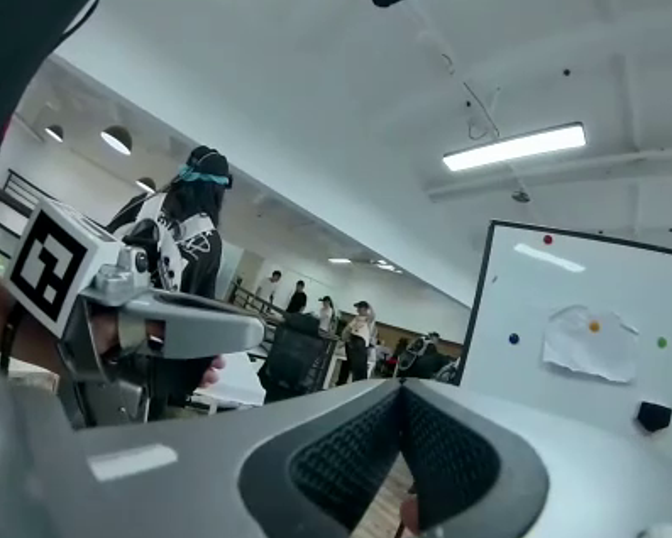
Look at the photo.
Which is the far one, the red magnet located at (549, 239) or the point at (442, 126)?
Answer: The point at (442, 126), I'd say.
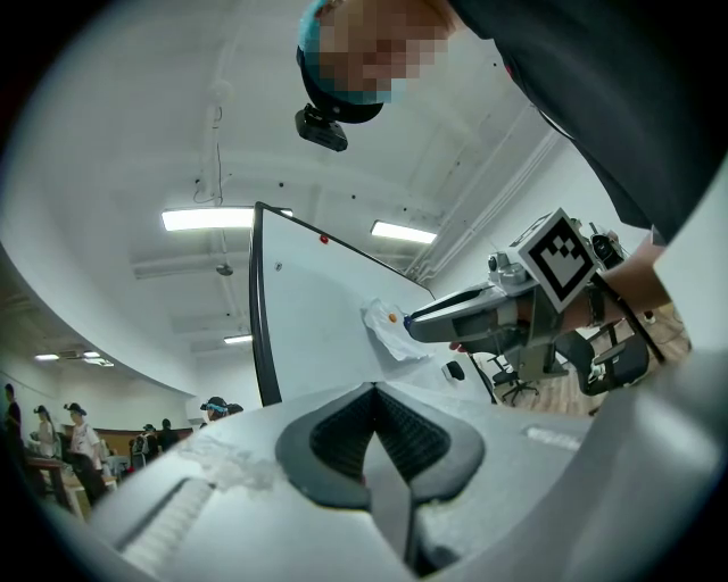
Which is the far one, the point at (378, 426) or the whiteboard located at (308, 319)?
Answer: The whiteboard located at (308, 319), I'd say.
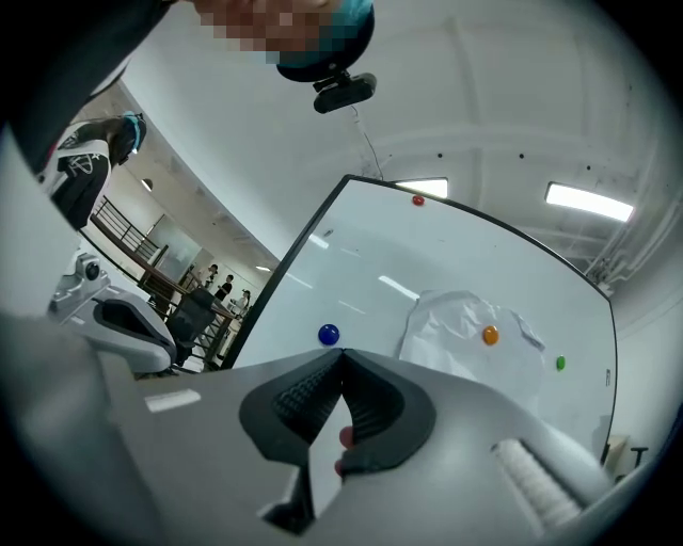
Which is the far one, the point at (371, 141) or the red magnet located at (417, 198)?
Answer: The point at (371, 141), I'd say.
